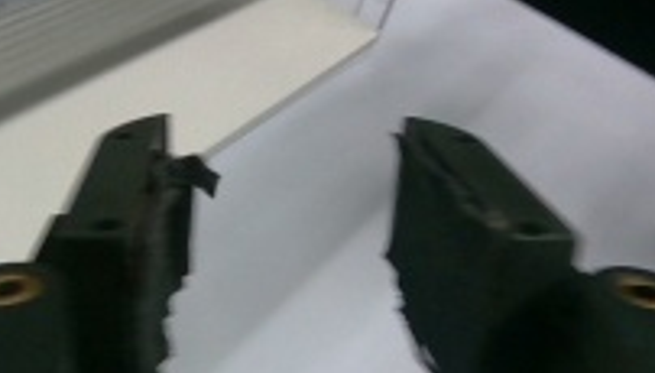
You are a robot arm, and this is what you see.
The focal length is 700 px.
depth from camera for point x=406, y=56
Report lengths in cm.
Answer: about 51.9 cm
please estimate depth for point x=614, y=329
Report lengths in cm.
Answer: about 7.0 cm
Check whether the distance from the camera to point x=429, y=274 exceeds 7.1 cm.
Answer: yes
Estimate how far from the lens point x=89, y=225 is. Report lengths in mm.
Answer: about 73 mm
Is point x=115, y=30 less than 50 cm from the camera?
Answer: yes
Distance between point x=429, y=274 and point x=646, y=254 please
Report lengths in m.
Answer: about 0.398 m
